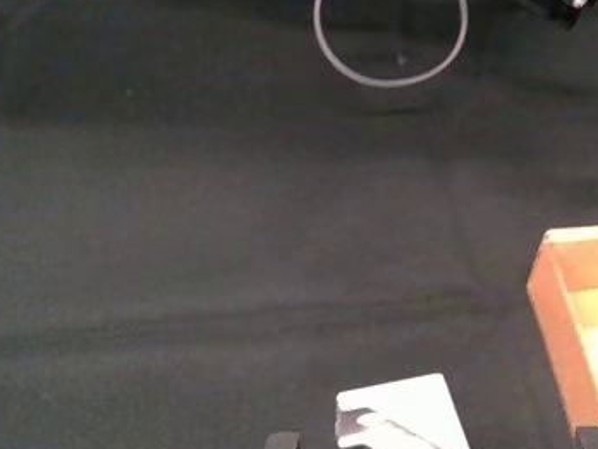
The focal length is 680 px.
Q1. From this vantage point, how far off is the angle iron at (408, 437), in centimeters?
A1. Around 25.7 cm.

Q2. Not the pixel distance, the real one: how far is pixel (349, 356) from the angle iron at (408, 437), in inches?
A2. Estimated: 1.8 in.

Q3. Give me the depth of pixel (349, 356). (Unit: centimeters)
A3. Somewhere near 28.9 cm.

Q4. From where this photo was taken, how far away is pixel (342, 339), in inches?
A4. 11.6 in from the camera.

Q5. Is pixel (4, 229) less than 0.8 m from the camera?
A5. Yes

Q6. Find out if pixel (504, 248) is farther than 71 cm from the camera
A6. No

